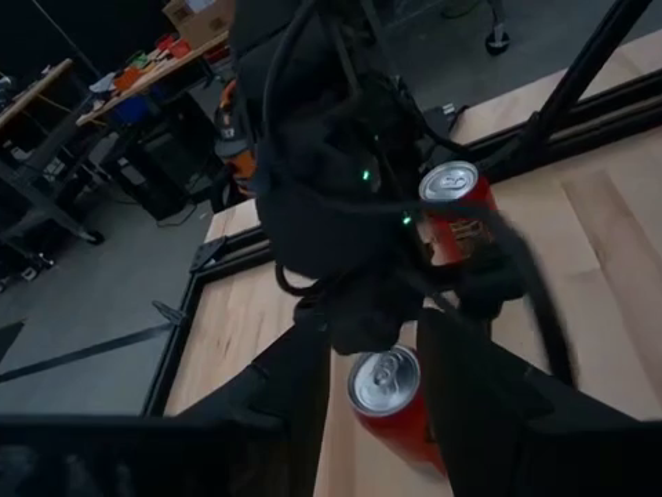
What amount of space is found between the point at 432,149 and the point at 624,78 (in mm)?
256

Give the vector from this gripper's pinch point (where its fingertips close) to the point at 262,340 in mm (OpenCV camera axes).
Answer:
(-98, 96, 455)

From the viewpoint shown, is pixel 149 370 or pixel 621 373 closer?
pixel 621 373

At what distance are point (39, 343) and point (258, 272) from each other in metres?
2.767

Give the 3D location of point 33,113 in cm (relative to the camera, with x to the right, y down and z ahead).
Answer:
(-231.9, -105.0, 349.3)

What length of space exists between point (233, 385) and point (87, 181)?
421.9cm

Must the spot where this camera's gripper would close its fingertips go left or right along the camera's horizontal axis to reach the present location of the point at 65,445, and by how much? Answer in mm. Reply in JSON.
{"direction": "left", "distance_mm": 32}

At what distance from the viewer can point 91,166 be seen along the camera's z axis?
3714 mm

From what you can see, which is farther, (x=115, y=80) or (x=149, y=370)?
(x=115, y=80)

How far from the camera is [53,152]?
3.269 metres

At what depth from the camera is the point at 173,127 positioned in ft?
9.290

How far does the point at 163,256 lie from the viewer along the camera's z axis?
109.23 inches

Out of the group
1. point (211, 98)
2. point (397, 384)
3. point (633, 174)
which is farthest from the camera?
point (211, 98)

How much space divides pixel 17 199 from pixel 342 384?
3.893m

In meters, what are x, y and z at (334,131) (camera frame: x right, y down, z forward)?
(0.002, -0.055, 0.212)

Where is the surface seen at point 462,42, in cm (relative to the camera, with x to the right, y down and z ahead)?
(81.8, -128.2, 275.7)

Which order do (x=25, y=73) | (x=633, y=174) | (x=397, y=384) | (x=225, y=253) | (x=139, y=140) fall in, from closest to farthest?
(x=397, y=384), (x=633, y=174), (x=225, y=253), (x=139, y=140), (x=25, y=73)

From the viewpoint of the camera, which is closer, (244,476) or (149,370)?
(244,476)

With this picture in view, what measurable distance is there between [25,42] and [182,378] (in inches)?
168.47

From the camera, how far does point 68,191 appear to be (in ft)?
11.685

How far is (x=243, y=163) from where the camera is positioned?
7.484ft

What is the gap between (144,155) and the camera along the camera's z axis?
9.443 feet

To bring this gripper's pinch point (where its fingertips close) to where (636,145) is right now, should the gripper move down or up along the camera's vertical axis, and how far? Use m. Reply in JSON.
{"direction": "up", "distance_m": 0.132}

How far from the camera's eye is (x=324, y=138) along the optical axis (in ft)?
0.687

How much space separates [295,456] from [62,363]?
290.0cm

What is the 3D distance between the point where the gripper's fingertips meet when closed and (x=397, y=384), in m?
0.196

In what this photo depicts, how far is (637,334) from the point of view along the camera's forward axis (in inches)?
13.79
